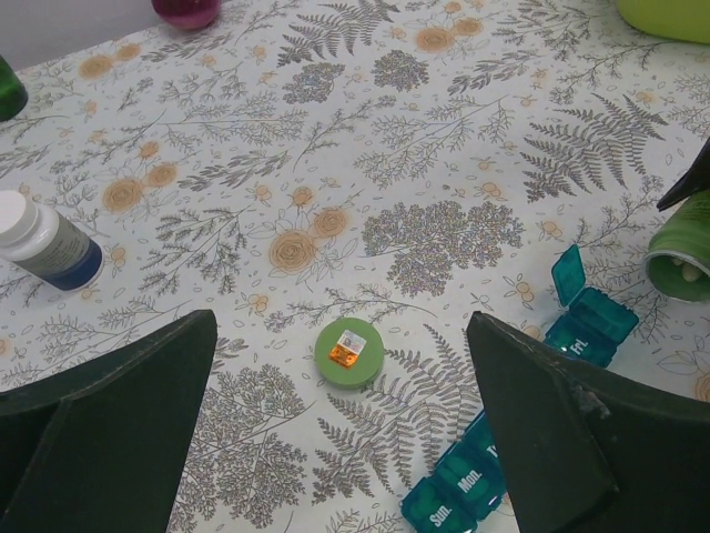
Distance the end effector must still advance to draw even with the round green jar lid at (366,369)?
Roughly 5.8 cm ahead of the tips.
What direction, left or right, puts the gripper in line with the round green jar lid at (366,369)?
I'm going with right.
